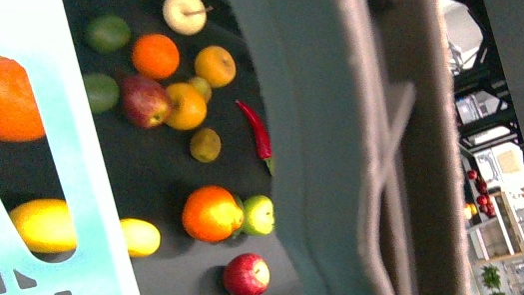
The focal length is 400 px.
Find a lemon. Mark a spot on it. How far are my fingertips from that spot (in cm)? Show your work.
Where the fingertips would meet: pixel (353, 270), depth ≈ 10.2 cm
Lemon: pixel (140, 237), depth ≈ 51.0 cm
Forward = object depth - fingertip depth = 51.0 - 10.2 = 40.8 cm
Right of the fingertips ≈ -23.8 cm
Down from the fingertips ≈ 4.4 cm
Distance = √(forward² + right² + down²) = √(40.8² + (-23.8)² + 4.4²) = 47.4 cm
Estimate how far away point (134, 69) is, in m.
0.64
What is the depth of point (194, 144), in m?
0.70
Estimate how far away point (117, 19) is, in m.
0.59
